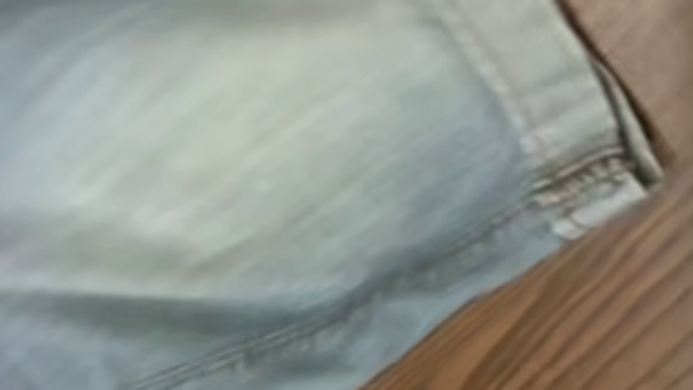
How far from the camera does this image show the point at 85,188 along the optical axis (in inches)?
14.36

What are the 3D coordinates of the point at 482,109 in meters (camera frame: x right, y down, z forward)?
(0.046, -0.029, 0.265)

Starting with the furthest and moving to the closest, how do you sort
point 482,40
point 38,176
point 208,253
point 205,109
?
point 38,176
point 208,253
point 205,109
point 482,40

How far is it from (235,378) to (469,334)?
0.116 m

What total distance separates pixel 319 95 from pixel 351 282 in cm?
7.5

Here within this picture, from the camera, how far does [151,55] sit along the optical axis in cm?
32.3

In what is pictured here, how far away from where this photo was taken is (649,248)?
0.845 ft

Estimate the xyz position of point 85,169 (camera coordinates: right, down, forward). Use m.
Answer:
(-0.105, -0.011, 0.360)

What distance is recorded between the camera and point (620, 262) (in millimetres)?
264

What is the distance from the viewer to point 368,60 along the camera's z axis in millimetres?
281

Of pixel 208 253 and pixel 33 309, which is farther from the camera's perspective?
pixel 33 309

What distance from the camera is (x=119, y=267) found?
373 mm

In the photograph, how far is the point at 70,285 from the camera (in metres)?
0.391

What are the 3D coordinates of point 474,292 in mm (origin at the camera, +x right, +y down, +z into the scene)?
(48, 36, 293)

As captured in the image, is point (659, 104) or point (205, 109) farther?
point (205, 109)

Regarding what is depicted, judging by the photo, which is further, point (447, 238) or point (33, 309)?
point (33, 309)

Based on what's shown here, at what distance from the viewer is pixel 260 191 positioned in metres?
0.323

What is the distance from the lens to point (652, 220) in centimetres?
25.4

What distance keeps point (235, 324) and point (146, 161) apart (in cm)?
7.7

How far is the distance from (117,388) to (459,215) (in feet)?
0.673

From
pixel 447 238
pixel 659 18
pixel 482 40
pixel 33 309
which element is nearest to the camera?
pixel 659 18

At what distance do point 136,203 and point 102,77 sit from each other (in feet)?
0.174
